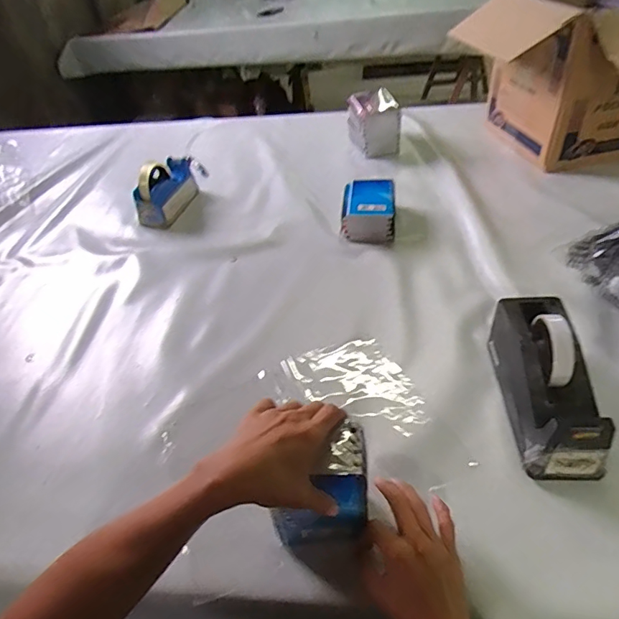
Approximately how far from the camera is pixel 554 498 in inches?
18.73

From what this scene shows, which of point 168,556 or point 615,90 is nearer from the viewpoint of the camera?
point 168,556

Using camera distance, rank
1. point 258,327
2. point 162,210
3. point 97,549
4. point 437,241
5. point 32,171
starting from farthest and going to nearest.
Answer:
point 32,171 > point 162,210 > point 437,241 > point 258,327 > point 97,549

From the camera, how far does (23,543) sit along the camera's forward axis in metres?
0.50

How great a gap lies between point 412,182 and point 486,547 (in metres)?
0.77

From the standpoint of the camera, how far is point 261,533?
1.534 ft

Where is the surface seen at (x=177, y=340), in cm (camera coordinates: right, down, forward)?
(-20.5, 4.7, 70.5)

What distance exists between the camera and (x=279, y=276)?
786 millimetres

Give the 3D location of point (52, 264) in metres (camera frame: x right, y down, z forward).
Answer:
(-0.493, -0.086, 0.873)

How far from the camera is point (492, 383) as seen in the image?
1.941 feet

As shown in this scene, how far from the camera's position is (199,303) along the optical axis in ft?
2.49

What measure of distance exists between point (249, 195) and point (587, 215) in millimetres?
753

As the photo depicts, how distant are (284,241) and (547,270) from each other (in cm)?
46.9

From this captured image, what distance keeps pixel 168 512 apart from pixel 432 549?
22.8cm

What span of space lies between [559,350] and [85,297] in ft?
2.40

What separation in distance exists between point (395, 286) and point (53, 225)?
0.75m

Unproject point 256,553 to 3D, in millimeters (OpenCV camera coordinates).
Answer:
(-53, 247, 460)

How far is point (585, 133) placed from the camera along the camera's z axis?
894 mm

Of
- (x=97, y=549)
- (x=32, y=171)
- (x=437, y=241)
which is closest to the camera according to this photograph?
(x=97, y=549)

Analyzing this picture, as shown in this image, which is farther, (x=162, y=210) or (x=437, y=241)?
(x=162, y=210)

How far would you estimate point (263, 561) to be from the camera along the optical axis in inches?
17.97

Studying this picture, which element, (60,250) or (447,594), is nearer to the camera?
(447,594)

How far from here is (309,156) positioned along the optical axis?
113.5 centimetres
